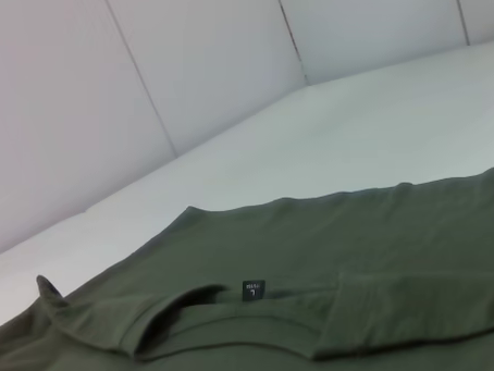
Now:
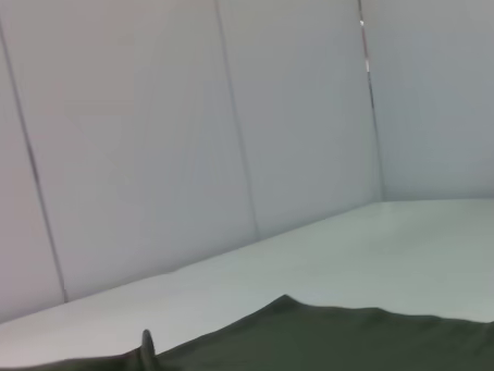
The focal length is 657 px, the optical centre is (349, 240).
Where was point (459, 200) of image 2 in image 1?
[384, 70]
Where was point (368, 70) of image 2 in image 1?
out of view
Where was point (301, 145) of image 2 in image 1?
[201, 41]
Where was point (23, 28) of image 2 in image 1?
out of view
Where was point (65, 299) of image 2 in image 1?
out of view
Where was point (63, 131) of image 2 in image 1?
out of view
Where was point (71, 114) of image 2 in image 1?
out of view
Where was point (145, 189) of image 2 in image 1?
[29, 127]
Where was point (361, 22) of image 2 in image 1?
out of view
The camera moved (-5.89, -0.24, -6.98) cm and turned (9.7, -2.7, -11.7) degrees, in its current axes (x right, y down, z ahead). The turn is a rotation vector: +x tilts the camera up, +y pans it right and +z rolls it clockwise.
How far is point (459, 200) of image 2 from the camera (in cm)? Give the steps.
Match in image 1: (384, 70)
Lens distortion: small
With the camera's turn undone = (384, 70) rotated by (-9.7, 2.7, 11.7) degrees = (435, 197)
Parallax in x = 435 − 459 = -24 px
Pixels from centre = 435 − 349 = 86 px
Depth = (focal length × move right − pixels from centre × move ahead) / parallax = (657 × (-5.89) − 86 × (-6.98)) / (-24) = (-3869.73 − (-600.28)) / (-24) = -3269.45 / (-24) = 136.2 cm
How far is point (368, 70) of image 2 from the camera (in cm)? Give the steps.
Match in image 1: out of view, so can't triangulate
Estimated depth ≈ 147.6 cm
